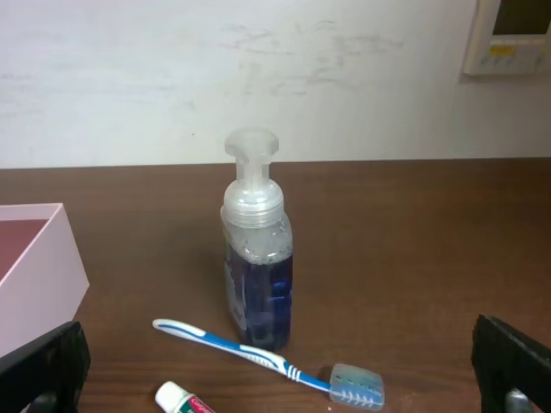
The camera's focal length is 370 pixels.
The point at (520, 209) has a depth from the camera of 500 millimeters.
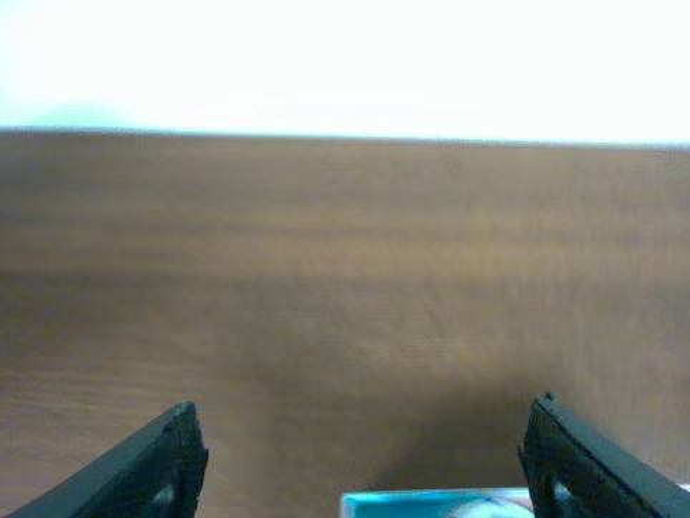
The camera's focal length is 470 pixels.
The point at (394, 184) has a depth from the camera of 401 millimeters.
